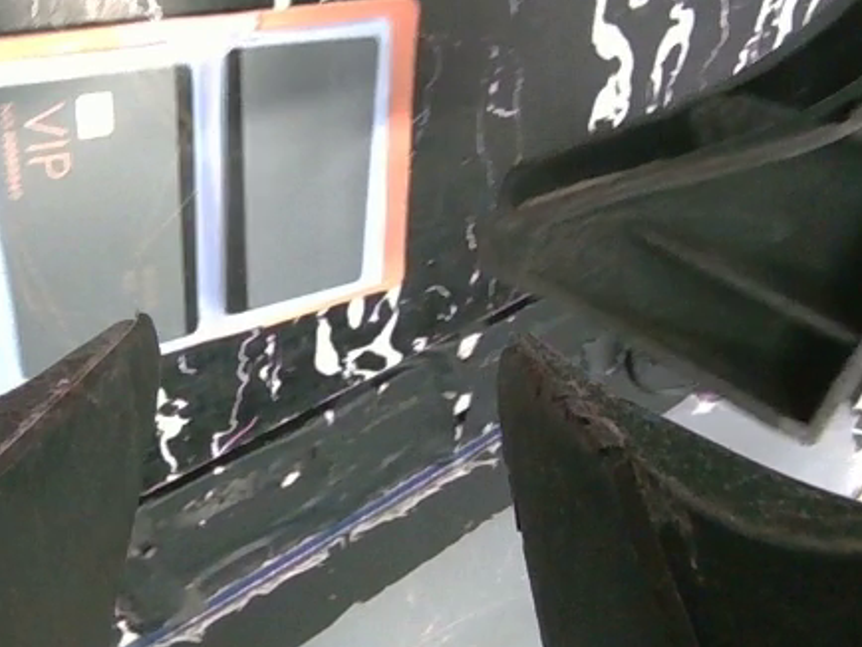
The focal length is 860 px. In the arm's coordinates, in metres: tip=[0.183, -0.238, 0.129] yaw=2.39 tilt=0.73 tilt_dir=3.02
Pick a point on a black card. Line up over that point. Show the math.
Black card: pixel (84, 135)
Spot straight below the gripper: (83, 145)
Error right in the image ≈ 0.001 m
Error up in the image ≈ 0.002 m
Image right, in the arm's axes = (cos(yaw), sin(yaw)) = (cos(2.39), sin(2.39)) = (-0.731, 0.683)
Image up, in the arm's axes = (-sin(yaw), cos(yaw)) = (-0.683, -0.731)
Move = error right × image right + error up × image up = 0.001 × (-0.731, 0.683) + 0.002 × (-0.683, -0.731) = (-0.002, -0.001) m
New position = tip + move = (0.183, -0.238) + (-0.002, -0.001) = (0.181, -0.239) m
Distance to move = √((-0.002)² + (-0.001)²) = 0.002 m
Lined up before moving (within 0.02 m)? 0.002 < 0.02, so yes
